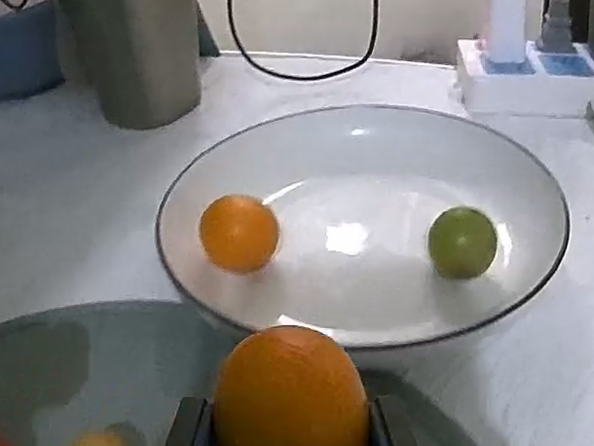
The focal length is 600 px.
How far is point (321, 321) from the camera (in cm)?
23.6
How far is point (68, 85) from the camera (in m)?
0.464
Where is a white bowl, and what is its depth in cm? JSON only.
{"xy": [533, 175], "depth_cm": 26.1}
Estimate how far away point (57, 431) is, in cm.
21.1
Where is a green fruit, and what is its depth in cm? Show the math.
Location: (463, 241)
Endpoints: (464, 205), (464, 280)
Span in pixels = 280 - 205 = 75 px
Physical span ≈ 3.0 cm
Depth = focal length · physical span / span in pixels = 600 · 3.0 / 75 = 24.0 cm
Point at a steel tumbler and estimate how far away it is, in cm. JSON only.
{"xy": [128, 6], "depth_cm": 33.3}
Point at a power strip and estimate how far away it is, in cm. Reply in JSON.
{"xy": [533, 72], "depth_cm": 34.6}
